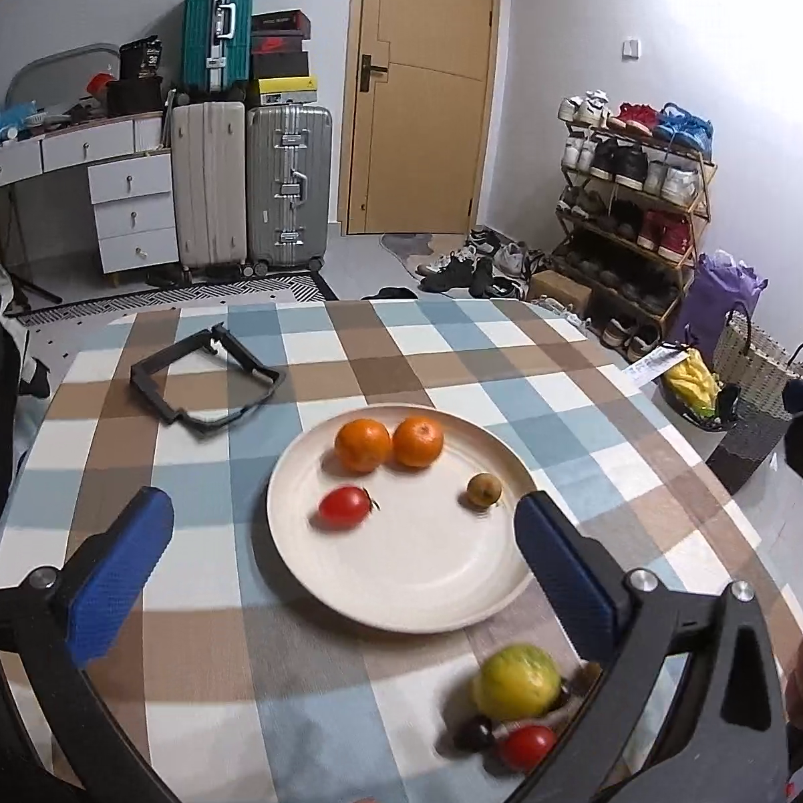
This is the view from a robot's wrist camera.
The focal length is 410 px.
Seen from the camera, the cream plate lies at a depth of 28.3 cm.
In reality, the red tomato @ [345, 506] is 3.8 cm wide.
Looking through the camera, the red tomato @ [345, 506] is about 29.7 cm away.
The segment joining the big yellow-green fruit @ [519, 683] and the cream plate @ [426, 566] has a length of 12.8 cm.
